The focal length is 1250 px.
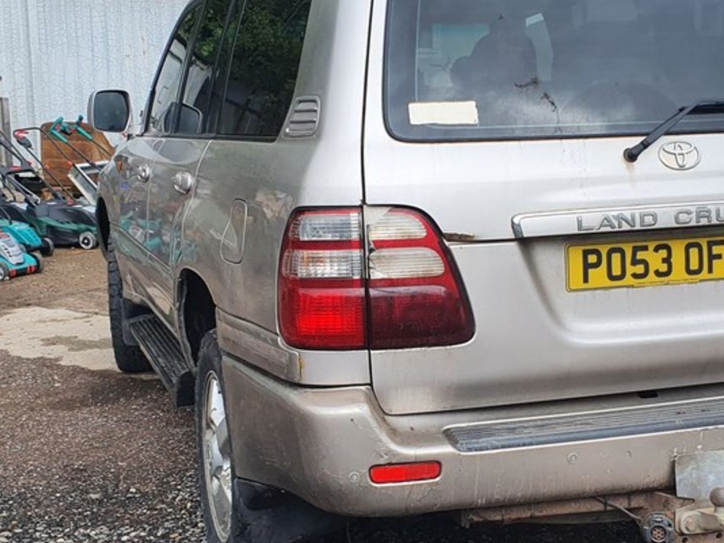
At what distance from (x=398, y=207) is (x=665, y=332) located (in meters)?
0.74

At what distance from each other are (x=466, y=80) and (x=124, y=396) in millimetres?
3658

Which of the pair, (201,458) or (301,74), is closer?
(301,74)

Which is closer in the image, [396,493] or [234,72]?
[396,493]

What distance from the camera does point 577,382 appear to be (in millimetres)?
2987

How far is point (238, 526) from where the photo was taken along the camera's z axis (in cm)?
353

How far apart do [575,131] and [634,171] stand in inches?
6.8

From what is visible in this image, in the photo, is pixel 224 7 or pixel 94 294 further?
pixel 94 294

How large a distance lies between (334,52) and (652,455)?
4.03 ft

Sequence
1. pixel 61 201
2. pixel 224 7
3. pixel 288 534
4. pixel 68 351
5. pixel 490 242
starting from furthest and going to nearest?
pixel 61 201, pixel 68 351, pixel 224 7, pixel 288 534, pixel 490 242

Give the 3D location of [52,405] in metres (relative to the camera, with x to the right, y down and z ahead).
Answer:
(-1.45, 0.63, 6.12)

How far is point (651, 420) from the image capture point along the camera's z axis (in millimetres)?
2980

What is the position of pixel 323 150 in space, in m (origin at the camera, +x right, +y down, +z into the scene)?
(-0.09, -0.28, 2.91)

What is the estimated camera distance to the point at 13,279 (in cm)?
982

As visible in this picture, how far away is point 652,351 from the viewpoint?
3001 mm

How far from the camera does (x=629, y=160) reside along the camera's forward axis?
2.96 m

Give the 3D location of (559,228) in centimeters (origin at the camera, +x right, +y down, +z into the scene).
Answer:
(46, -10, 289)

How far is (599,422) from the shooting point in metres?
2.96

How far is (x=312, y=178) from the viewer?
2.88 m

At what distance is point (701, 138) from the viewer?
3.03 metres

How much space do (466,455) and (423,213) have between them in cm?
56

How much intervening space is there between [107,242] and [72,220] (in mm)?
4495

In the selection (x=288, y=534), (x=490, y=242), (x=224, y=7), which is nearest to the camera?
(x=490, y=242)
